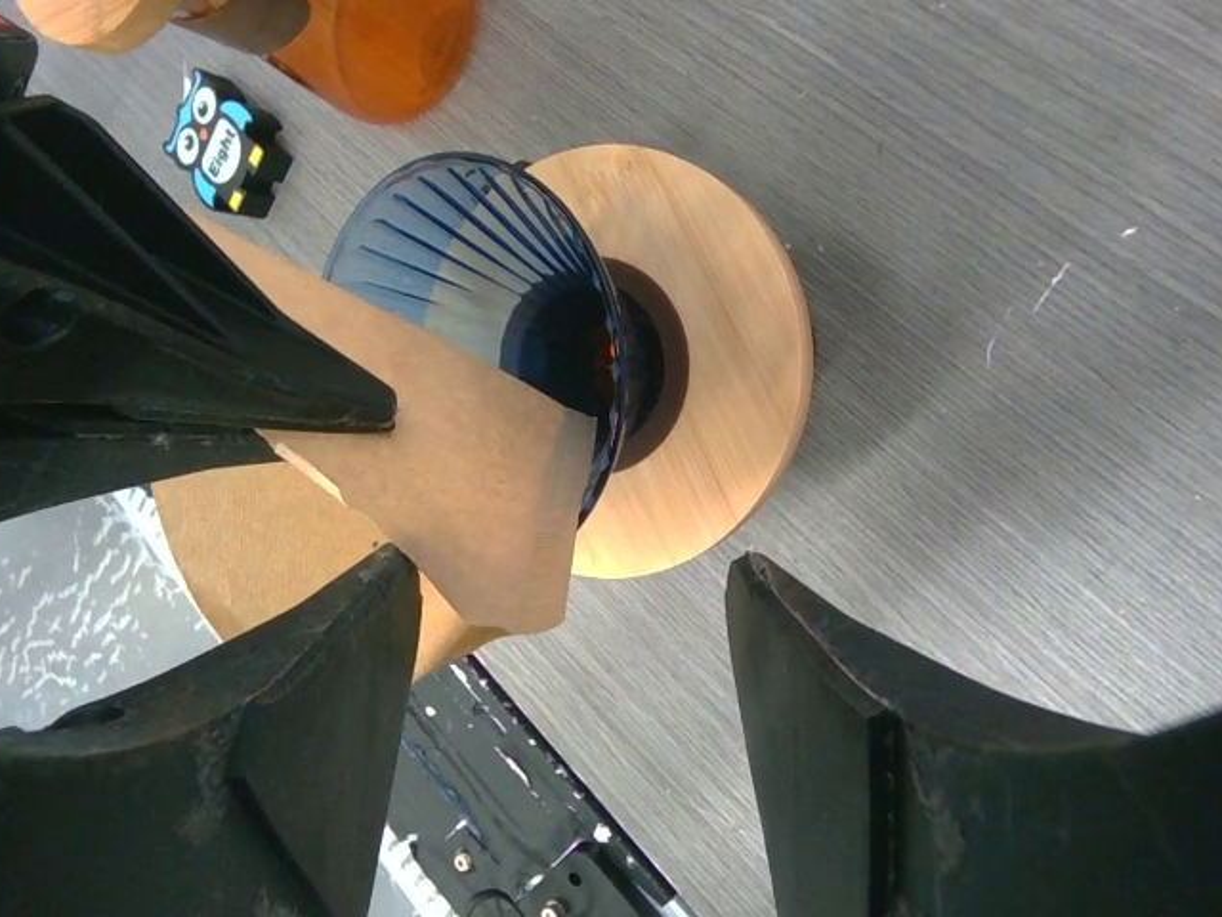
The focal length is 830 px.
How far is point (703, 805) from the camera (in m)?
0.34
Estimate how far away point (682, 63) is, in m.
0.31
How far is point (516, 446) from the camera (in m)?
0.19
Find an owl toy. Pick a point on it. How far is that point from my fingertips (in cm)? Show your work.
Where the fingertips would meet: pixel (570, 569), depth ≈ 14.9 cm
Owl toy: pixel (224, 148), depth ≈ 40.6 cm
Forward = object depth - fingertip depth = 40.6 - 14.9 = 25.7 cm
Right of the fingertips ≈ -17.7 cm
Down from the fingertips ≈ -17.7 cm
Distance = sqrt(forward^2 + right^2 + down^2) = sqrt(25.7^2 + (-17.7)^2 + (-17.7)^2) = 35.9 cm
